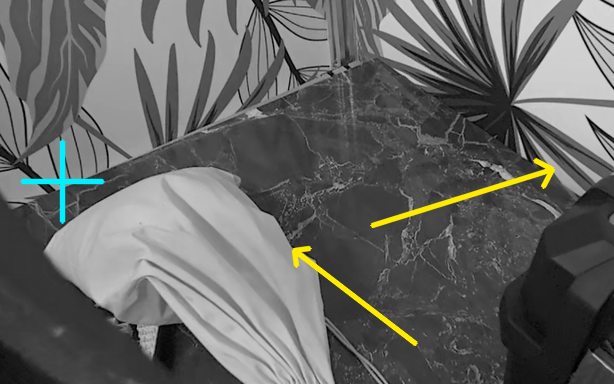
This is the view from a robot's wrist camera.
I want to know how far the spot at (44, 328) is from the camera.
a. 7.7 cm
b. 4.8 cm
a
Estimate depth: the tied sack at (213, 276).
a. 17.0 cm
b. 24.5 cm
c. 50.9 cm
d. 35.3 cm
d
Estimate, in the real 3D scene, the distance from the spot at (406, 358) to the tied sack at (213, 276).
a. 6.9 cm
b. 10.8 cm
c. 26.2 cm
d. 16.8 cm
d
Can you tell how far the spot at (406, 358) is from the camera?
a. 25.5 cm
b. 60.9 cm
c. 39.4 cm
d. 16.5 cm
c
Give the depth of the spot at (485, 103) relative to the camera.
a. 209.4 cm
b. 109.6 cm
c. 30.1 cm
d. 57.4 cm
d
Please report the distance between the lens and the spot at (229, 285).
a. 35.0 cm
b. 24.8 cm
a
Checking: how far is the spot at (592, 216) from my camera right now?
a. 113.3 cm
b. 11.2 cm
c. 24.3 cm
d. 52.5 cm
c
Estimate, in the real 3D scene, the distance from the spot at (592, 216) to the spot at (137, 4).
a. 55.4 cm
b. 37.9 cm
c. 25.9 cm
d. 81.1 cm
a
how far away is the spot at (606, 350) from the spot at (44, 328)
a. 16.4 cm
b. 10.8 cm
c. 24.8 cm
c
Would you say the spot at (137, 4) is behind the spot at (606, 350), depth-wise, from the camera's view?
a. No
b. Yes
b
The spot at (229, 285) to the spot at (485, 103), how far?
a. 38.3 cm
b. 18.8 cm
a
